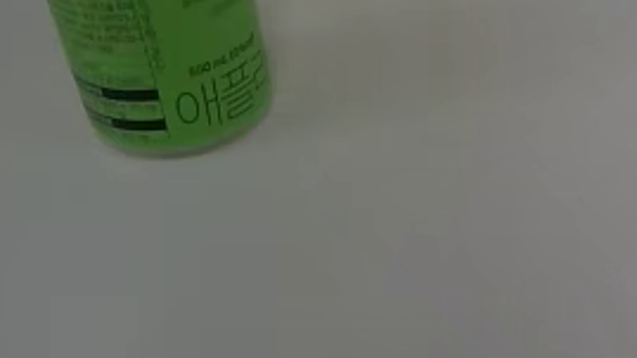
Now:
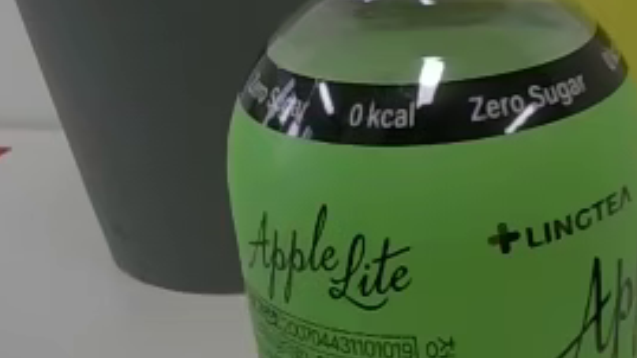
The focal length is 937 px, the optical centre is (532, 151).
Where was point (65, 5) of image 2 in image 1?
out of view
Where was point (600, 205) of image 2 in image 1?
out of view
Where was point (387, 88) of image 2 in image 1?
out of view
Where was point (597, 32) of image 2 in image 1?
out of view
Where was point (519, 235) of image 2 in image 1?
out of view
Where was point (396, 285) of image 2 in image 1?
out of view
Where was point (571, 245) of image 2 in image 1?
out of view
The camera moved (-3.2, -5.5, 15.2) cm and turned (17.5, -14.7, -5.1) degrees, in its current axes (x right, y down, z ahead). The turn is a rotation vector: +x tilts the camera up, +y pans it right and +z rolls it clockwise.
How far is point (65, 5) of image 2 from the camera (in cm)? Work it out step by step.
In image 1: out of view, so can't triangulate
Estimated depth ~ 34.6 cm
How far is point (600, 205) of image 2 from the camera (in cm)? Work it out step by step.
In image 1: out of view, so can't triangulate
Estimated depth ~ 11.9 cm
